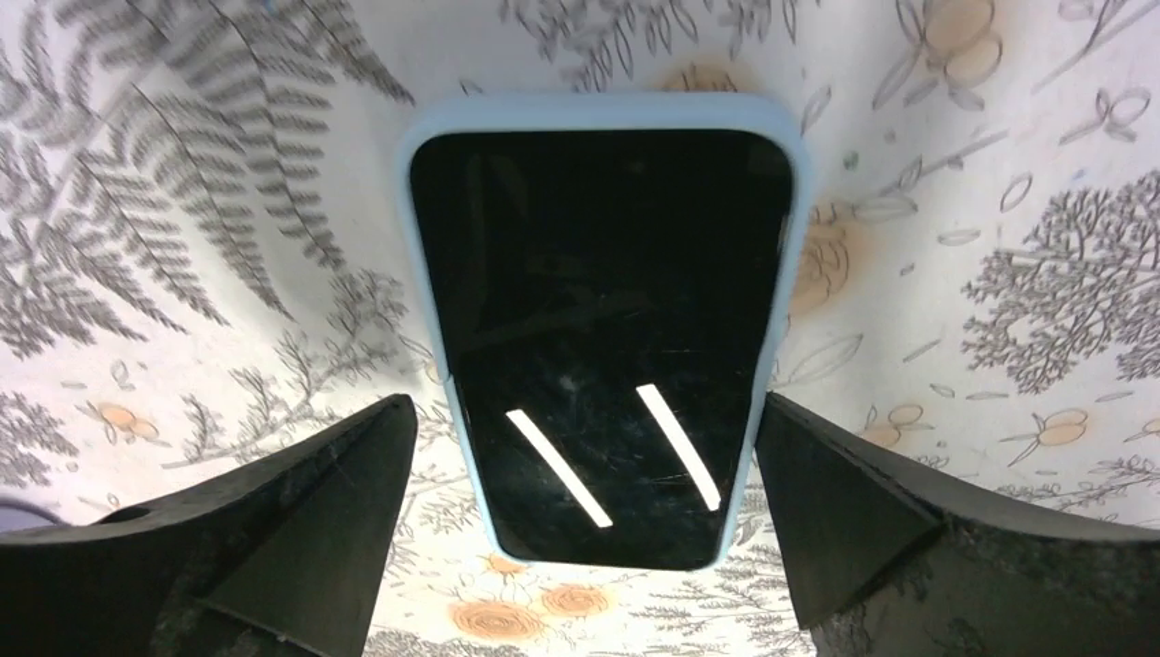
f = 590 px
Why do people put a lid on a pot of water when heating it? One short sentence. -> A lid traps heat so the water boils faster.
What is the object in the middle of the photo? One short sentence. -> It looks like a smartphone in a light blue case.
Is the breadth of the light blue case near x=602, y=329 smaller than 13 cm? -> yes
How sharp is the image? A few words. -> Slightly soft and grainy.
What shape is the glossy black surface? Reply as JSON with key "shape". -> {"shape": "rounded rectangle"}
